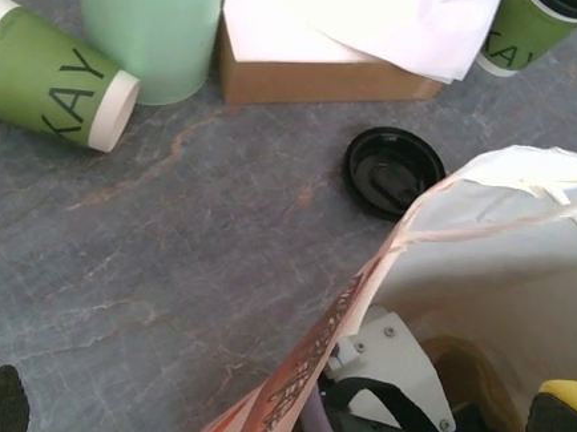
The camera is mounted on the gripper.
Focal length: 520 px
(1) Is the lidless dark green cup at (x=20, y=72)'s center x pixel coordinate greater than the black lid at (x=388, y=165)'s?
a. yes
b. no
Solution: b. no
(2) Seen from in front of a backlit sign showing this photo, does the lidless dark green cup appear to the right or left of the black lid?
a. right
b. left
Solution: b. left
